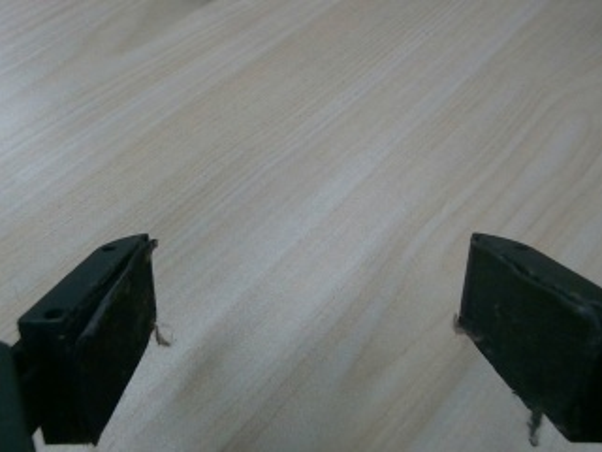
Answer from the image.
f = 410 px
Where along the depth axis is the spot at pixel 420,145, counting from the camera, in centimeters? 17 cm
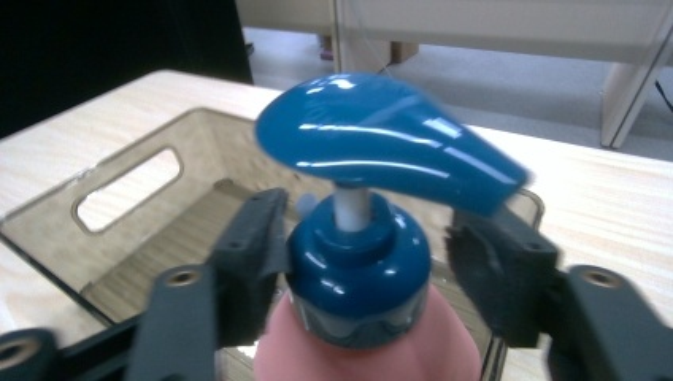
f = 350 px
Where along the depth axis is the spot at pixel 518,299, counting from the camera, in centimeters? 7 cm
